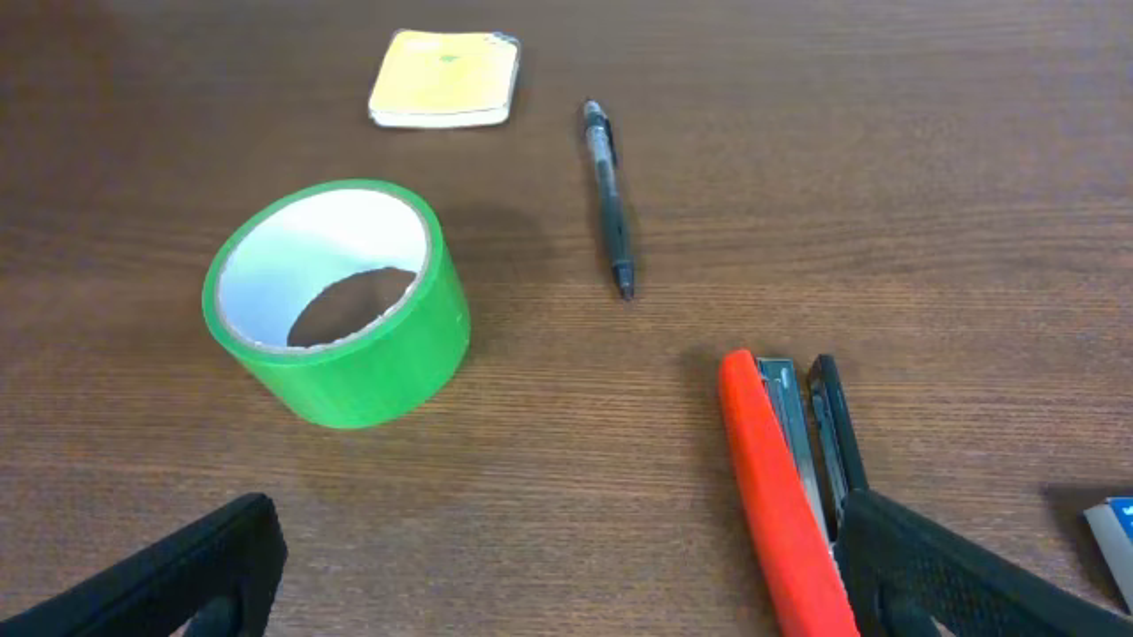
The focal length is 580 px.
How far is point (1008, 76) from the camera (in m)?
0.32
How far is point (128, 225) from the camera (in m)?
0.31
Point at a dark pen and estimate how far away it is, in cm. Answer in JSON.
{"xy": [599, 138], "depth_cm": 30.7}
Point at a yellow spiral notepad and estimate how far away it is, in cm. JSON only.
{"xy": [447, 76], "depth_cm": 34.6}
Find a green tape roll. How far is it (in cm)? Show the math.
Pixel: (351, 227)
Edges: (295, 194), (375, 423)
Span in pixels = sqrt((375 - 295)**2 + (423 - 194)**2) = 243 px
Physical span ~ 9.7 cm
Depth = focal length * physical span / span in pixels = 580 * 9.7 / 243 = 23.2 cm
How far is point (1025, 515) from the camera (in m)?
0.19
